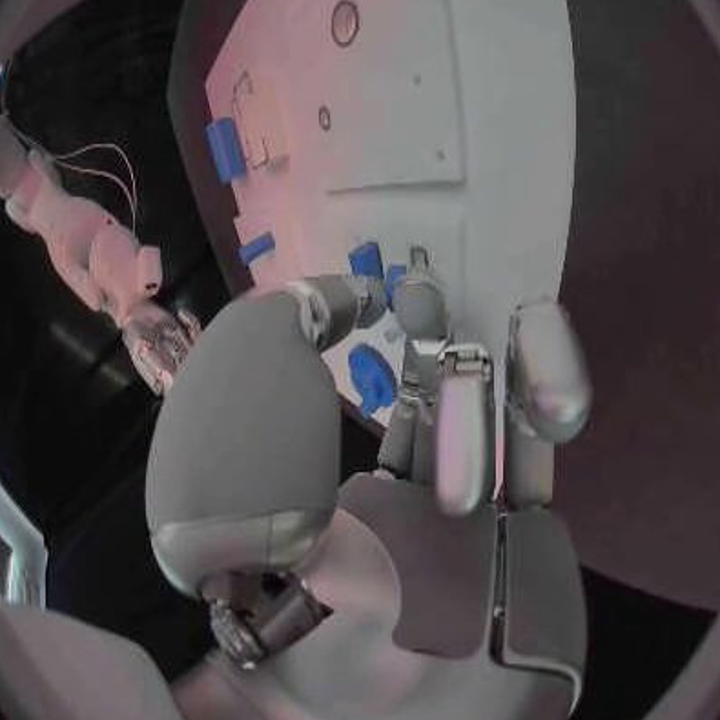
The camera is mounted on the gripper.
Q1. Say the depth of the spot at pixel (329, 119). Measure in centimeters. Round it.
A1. The camera is 13 centimeters from the spot at pixel (329, 119).

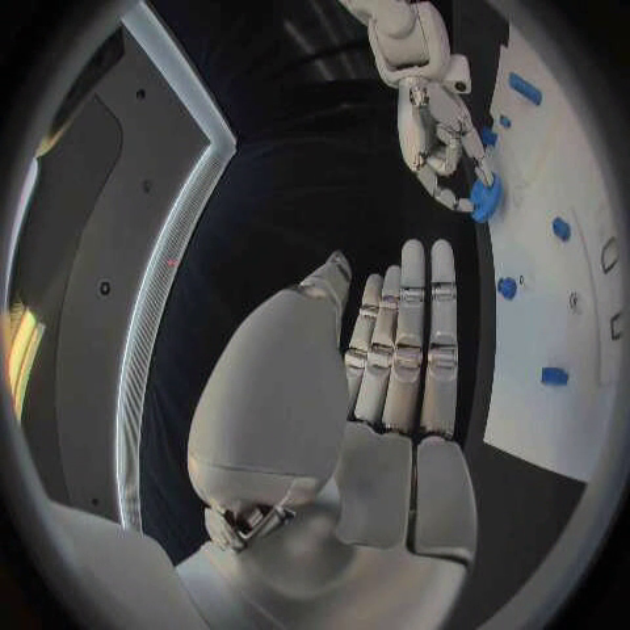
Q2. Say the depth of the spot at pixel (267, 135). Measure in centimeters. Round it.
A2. The camera is 111 centimeters from the spot at pixel (267, 135).

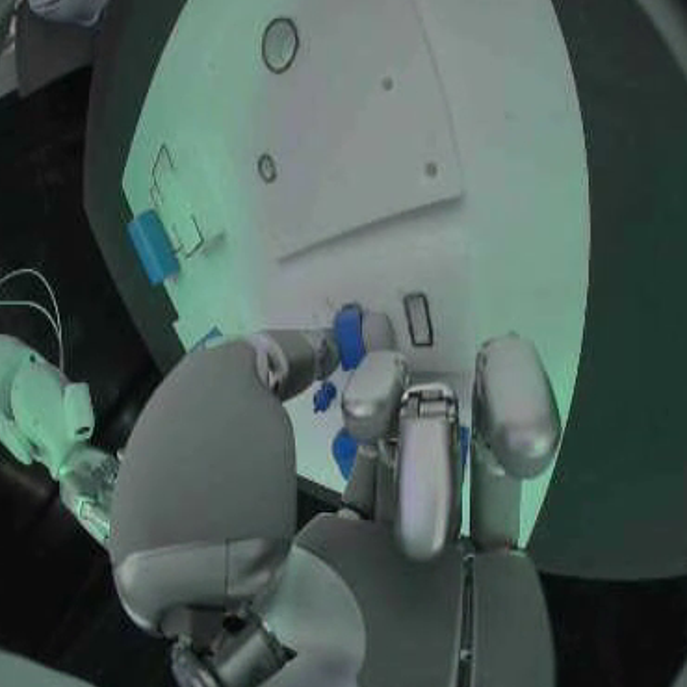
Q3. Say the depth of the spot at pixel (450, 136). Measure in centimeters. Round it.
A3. The camera is 8 centimeters from the spot at pixel (450, 136).

